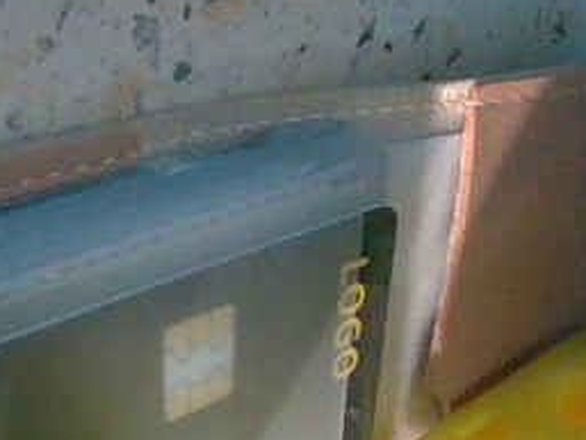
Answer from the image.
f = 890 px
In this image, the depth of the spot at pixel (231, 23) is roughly 9.1 cm.
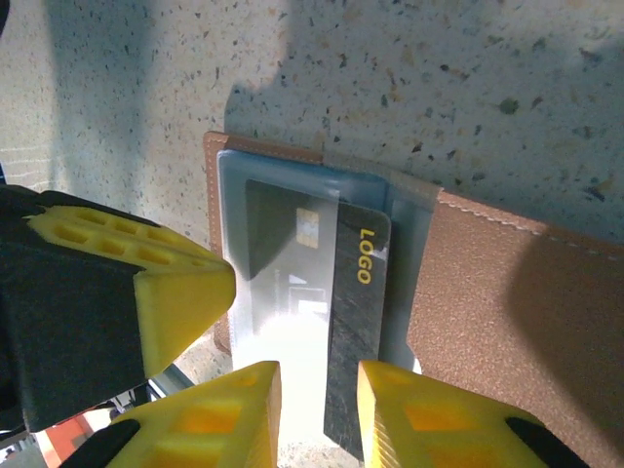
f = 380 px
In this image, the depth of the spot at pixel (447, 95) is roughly 8.9 cm.
